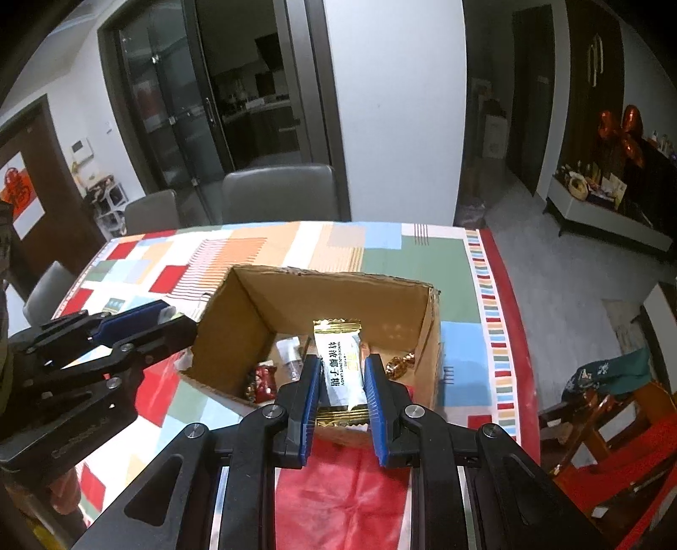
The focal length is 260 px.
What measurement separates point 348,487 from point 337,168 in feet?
4.37

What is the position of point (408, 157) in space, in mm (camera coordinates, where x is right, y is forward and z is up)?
(325, 1135, 657)

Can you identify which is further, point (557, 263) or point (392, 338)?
point (557, 263)

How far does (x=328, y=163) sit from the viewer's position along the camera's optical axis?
4.374 ft

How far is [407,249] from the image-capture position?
0.51 metres

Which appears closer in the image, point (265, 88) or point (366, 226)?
point (366, 226)

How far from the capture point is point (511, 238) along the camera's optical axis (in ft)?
5.22

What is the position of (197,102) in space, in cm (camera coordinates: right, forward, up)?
(-87.0, 107.9, 113.4)

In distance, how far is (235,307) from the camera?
30.3cm

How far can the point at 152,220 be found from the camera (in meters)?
0.75

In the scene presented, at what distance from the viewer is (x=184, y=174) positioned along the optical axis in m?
1.49

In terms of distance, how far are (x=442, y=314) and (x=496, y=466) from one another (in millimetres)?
367

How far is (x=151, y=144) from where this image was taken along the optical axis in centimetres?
128.5

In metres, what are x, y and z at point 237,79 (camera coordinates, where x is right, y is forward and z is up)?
(-1.472, 2.531, 2.972)

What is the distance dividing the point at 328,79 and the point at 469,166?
1.64 metres

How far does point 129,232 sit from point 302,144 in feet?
3.66

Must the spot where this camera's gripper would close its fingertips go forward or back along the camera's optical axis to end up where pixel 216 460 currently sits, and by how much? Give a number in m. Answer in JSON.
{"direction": "back", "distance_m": 0.069}

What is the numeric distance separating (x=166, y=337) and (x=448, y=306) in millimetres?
396

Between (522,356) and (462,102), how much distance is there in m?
1.12

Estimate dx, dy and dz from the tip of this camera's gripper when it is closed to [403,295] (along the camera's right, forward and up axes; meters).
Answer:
(0.061, 0.131, 0.032)

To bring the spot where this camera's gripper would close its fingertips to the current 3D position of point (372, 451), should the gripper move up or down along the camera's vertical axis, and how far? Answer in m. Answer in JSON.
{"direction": "down", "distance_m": 0.158}

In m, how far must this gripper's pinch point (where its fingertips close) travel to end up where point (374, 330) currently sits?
0.20

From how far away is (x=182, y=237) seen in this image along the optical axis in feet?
2.19

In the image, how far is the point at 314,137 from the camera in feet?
4.25

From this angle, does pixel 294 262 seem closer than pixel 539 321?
Yes

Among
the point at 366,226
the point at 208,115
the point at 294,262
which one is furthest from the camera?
the point at 208,115

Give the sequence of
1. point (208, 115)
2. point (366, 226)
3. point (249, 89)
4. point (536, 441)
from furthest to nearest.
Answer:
point (249, 89) > point (208, 115) > point (366, 226) > point (536, 441)
